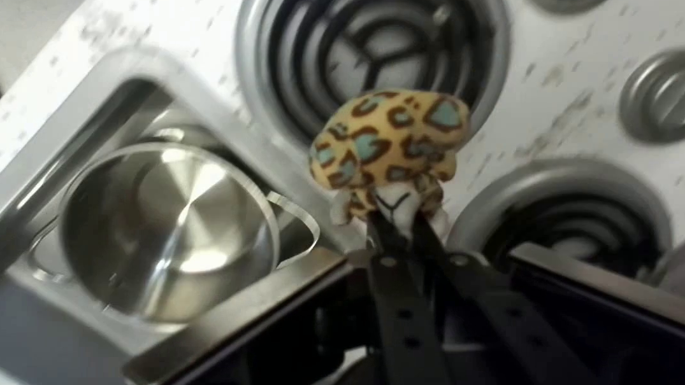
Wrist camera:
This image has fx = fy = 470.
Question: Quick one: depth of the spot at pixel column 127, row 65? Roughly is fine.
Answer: I'd estimate 9 in.

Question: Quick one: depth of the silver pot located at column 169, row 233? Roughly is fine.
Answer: I'd estimate 11 in.

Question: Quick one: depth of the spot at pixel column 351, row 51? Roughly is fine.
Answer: I'd estimate 9 in.

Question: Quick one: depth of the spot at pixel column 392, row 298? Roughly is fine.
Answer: I'd estimate 4 in.

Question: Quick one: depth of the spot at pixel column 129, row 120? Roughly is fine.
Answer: I'd estimate 10 in.

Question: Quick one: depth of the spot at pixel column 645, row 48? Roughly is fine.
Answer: I'd estimate 10 in.

